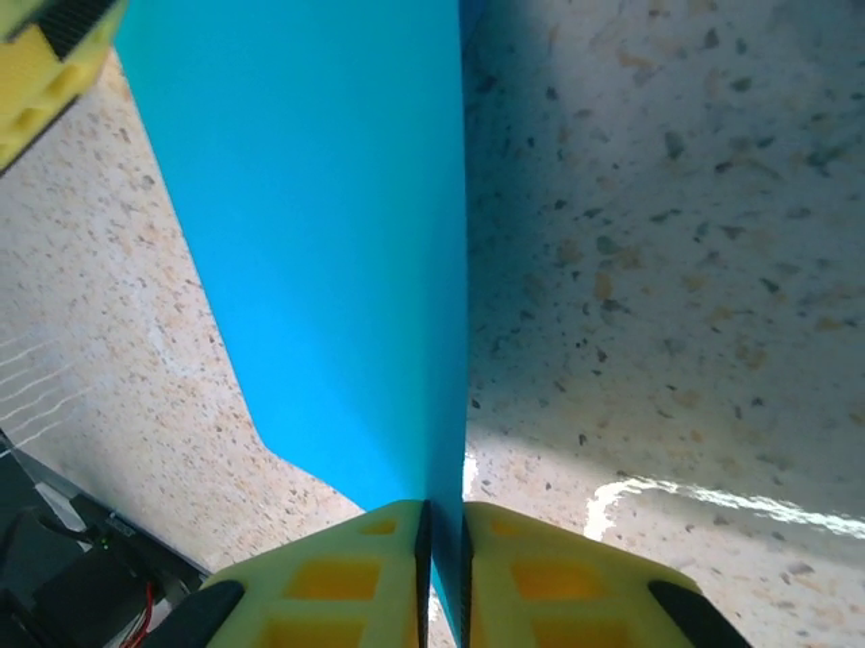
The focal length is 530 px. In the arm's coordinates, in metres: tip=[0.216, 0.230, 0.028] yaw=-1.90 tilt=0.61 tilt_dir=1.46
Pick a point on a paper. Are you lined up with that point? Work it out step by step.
Paper: pixel (325, 230)
Where the gripper would land if it went straight down: (446, 520)
Error right in the picture ≈ -0.039 m
Error up in the picture ≈ 0.041 m
Picture right, in the arm's axes = (cos(yaw), sin(yaw)) = (cos(-1.90), sin(-1.90)) = (-0.323, -0.946)
Picture up, in the arm's axes = (-sin(yaw), cos(yaw)) = (0.946, -0.323)
Move = error right × picture right + error up × picture up = -0.039 × (-0.323, -0.946) + 0.041 × (0.946, -0.323) = (0.051, 0.024) m
New position = tip + move = (0.216, 0.230) + (0.051, 0.024) = (0.267, 0.254) m
Length of the move = √(0.051² + 0.024²) = 0.056 m
Lined up (within 0.02 m)? 0.056 ≥ 0.02, so no
